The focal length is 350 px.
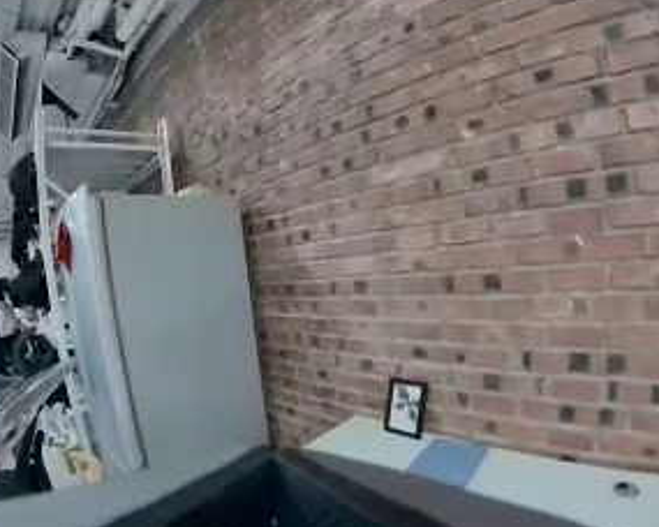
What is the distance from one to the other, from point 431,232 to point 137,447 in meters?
0.990

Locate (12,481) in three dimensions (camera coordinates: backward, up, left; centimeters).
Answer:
(-83.3, -79.8, 113.5)

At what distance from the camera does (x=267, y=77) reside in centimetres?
112.6

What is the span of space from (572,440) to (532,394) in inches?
5.40

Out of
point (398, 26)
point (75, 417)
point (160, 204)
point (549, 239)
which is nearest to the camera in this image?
point (549, 239)

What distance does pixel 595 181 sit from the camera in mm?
602

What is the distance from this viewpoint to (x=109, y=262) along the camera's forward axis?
828mm

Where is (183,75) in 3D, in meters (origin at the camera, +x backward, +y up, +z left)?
(-1.473, 0.909, 0.671)

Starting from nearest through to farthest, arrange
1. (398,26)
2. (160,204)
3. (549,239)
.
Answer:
(549,239), (398,26), (160,204)

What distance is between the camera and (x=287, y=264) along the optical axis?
1.158 m

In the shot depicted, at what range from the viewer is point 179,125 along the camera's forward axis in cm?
152.9

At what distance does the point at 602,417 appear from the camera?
1.996 ft

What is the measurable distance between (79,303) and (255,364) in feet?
2.044

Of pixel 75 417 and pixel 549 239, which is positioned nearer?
pixel 549 239

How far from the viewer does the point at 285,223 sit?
1.148m

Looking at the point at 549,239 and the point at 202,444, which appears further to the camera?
the point at 202,444

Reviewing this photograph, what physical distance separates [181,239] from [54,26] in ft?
5.984

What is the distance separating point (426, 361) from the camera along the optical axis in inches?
34.31

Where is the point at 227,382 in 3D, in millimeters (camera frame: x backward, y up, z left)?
(-1095, -399, 335)

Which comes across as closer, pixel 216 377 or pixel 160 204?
pixel 160 204

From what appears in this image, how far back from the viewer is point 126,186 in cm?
187.7

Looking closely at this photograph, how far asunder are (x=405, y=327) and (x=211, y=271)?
619 mm

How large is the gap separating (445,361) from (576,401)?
31.2cm
